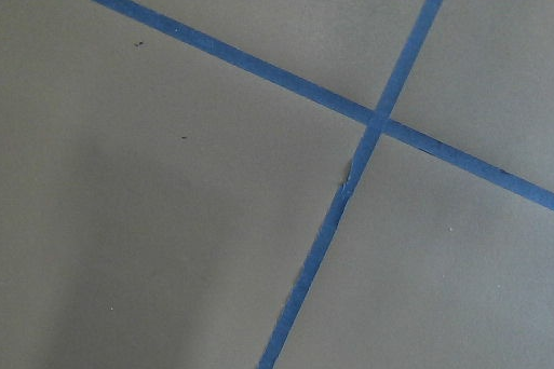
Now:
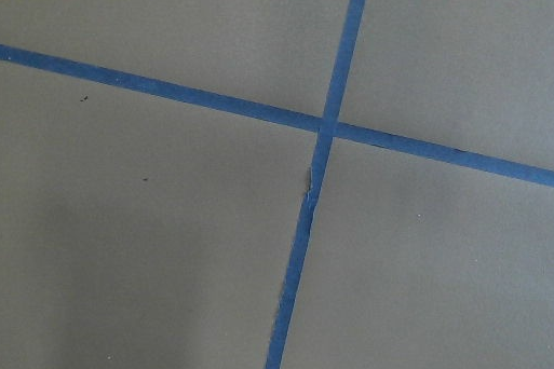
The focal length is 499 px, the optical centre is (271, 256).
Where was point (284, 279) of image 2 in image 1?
[302, 266]
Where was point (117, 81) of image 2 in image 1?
[175, 32]
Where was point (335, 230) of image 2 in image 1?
[363, 227]
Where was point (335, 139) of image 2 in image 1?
[382, 135]
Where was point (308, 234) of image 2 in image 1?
[335, 225]
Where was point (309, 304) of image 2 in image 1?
[322, 296]
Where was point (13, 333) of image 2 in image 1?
[21, 265]
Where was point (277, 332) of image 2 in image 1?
[284, 317]
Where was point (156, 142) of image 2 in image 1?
[202, 102]
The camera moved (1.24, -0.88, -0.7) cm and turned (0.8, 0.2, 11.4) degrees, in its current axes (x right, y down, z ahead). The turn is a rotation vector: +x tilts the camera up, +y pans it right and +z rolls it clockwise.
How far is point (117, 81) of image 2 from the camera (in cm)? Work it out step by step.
Same point in image 1: (175, 32)
Lens distortion: small
With the camera's turn undone = (175, 32) rotated by (-0.8, -0.2, -11.4) degrees = (132, 63)
Parallax in y = 63 - 81 = -18 px
Pixels from centre = 63 - 256 = -193 px
Depth = (focal length * move down - pixels from centre * move ahead) / parallax = (499 * (-0.88) - (-193) * (-0.7)) / (-18) = (-439.12 - 135.1) / (-18) = -574.22 / (-18) = 31.9 cm
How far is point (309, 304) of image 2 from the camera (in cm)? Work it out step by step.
Same point in image 1: (322, 296)
Lens distortion: small
With the camera's turn undone = (322, 296) rotated by (-0.8, -0.2, -11.4) degrees = (328, 292)
Parallax in x = 328 - 309 = 19 px
Pixels from centre = 328 - 271 = 57 px
Depth = (focal length * move right - pixels from centre * move ahead) / parallax = (499 * 1.24 - 57 * (-0.7)) / 19 = (618.76 - (-39.9)) / 19 = 658.66 / 19 = 34.7 cm
